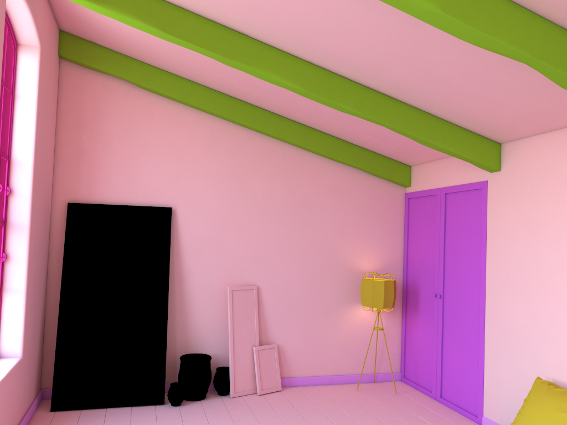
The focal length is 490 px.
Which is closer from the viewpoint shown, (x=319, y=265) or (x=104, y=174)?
(x=104, y=174)

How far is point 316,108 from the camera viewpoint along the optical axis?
220 inches

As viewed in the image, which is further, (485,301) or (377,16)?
(485,301)

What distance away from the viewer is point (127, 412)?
5.13 m

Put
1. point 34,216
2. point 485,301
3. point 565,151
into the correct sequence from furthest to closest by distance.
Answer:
point 485,301 → point 34,216 → point 565,151

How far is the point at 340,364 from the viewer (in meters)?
6.47

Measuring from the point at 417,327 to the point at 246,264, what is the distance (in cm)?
238

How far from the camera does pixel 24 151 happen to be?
453cm

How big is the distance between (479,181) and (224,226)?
3002mm

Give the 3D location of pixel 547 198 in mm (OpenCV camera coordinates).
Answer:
(2389, -179, 4437)

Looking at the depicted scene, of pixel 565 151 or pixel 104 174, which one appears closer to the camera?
pixel 565 151

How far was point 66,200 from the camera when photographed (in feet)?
18.3

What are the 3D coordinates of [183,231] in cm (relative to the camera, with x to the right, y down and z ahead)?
(-121, 16, 595)

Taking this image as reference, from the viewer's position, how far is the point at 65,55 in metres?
5.51

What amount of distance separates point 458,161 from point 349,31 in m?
2.60

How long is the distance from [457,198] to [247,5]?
332 centimetres

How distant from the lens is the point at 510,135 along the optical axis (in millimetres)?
4765

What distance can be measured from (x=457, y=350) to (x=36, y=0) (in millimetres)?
5528

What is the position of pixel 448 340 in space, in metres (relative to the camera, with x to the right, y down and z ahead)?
(1.93, 1.43, 5.76)

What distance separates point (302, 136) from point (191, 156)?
1414mm

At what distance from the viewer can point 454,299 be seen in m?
5.68

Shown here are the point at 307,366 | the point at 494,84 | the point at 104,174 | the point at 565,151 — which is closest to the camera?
the point at 494,84

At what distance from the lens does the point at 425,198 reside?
6.37 m
